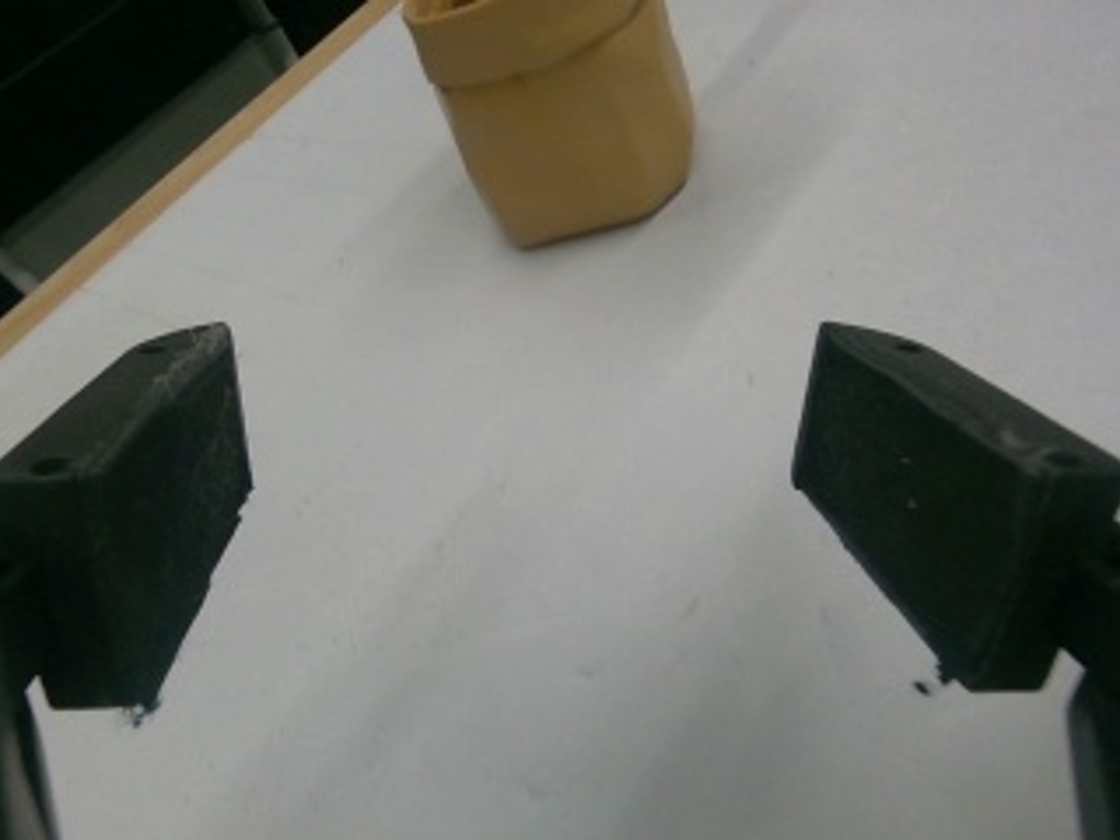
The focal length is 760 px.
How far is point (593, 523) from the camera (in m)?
0.17
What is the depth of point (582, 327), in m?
0.21
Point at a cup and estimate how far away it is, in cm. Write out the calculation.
Pixel: (565, 117)
Endpoints: (453, 128), (684, 70)
Span in pixels = √((684 - 453)² + (128 - 70)²) = 238 px
Physical span ≈ 6.7 cm
Distance = focal length · physical span / span in pixels = 760 · 6.7 / 238 = 21.4 cm
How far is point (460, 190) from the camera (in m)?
0.28
